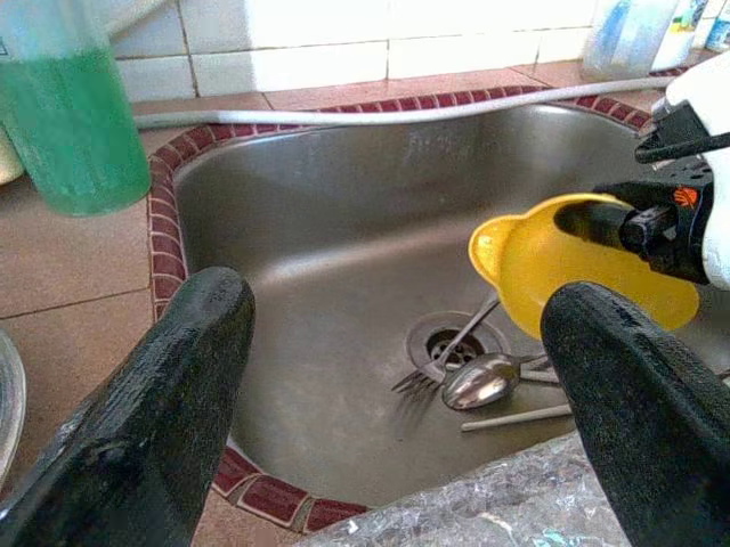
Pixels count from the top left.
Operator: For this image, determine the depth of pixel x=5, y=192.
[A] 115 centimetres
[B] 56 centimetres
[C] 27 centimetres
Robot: C
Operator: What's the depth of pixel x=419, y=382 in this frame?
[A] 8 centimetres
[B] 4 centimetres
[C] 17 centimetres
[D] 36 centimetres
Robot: D
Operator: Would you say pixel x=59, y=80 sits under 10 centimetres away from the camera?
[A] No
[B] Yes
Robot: A
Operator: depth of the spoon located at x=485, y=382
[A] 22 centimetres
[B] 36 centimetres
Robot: B
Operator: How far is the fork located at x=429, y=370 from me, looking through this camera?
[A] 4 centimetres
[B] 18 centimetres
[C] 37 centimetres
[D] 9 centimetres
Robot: C
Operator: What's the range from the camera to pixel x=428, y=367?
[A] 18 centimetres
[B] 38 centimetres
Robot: B
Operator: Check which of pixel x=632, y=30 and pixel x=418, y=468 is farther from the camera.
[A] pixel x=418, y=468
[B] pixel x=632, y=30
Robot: B
